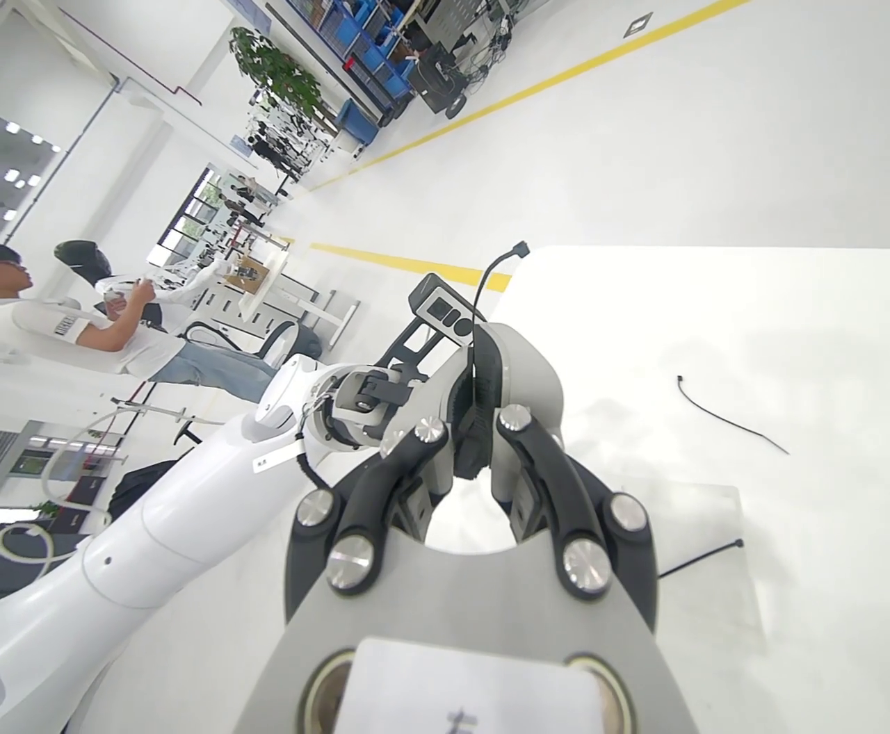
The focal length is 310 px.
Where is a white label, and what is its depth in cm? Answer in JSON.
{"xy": [403, 687], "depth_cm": 4.6}
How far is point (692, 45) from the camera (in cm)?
143.6
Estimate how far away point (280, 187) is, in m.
5.683
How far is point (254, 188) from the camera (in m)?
5.485
